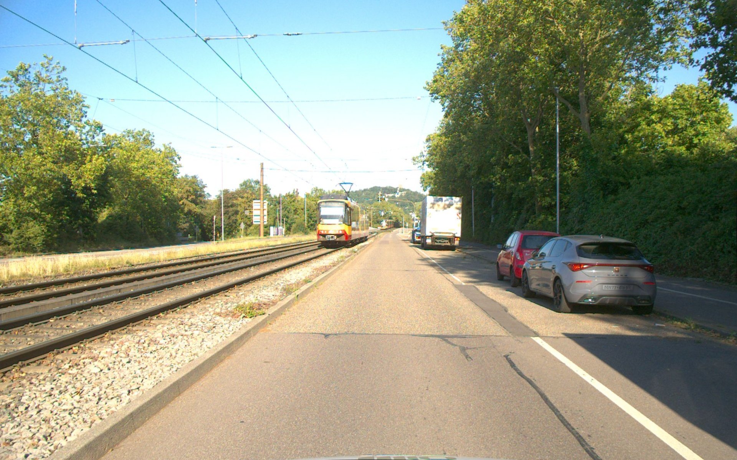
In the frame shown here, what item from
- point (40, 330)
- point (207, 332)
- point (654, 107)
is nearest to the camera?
point (207, 332)

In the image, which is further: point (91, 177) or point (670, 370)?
point (91, 177)

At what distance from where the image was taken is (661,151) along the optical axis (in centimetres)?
3305

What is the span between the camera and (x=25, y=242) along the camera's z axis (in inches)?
1751

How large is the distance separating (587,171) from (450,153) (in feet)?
142

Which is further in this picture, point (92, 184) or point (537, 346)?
point (92, 184)

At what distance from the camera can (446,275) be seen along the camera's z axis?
68.0ft

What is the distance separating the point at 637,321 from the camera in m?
10.7

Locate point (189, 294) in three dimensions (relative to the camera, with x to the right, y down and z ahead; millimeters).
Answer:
(-4102, 1448, 13744)

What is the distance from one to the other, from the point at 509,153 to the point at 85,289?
36.8 meters

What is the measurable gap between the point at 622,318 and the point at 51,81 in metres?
47.4

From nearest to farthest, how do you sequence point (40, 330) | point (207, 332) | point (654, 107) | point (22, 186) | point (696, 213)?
point (207, 332), point (40, 330), point (696, 213), point (654, 107), point (22, 186)

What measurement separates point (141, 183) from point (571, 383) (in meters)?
72.3

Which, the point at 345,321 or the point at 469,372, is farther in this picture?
the point at 345,321

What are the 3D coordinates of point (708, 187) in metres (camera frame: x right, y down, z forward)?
(10.36, -1.16, 19.24)

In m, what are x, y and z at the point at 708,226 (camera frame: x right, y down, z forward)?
(9.27, 0.01, 17.18)

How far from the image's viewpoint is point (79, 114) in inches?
1879

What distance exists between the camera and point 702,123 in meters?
29.0

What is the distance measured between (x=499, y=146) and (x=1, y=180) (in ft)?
114

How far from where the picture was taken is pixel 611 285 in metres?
11.2

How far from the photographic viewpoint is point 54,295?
12673 millimetres

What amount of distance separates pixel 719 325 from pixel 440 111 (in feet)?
151

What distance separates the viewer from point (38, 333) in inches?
342
